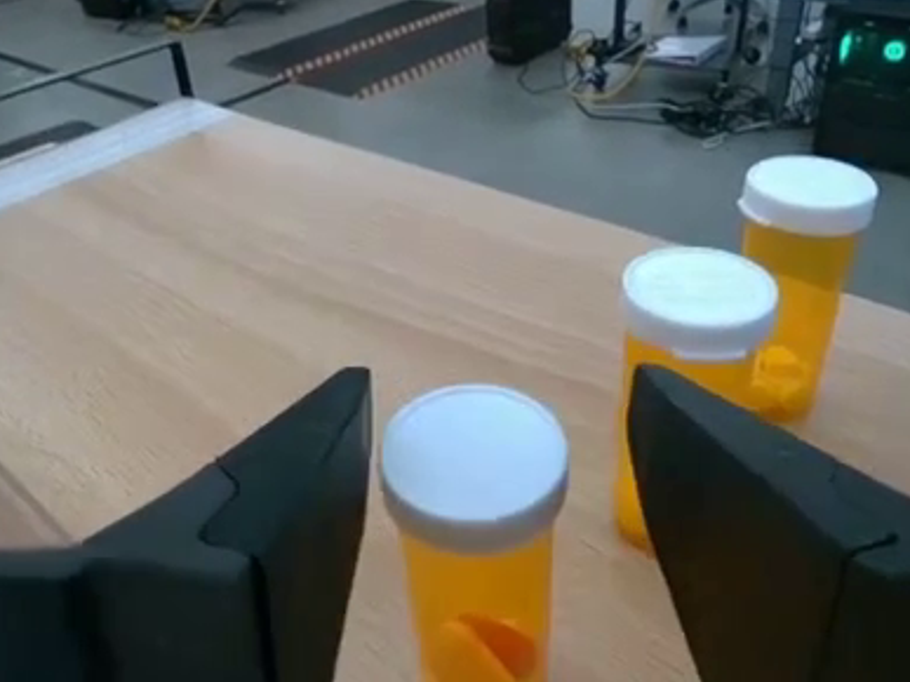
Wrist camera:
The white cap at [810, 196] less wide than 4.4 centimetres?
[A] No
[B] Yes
[B]
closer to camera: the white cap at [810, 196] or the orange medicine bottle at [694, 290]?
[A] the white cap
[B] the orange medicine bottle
[B]
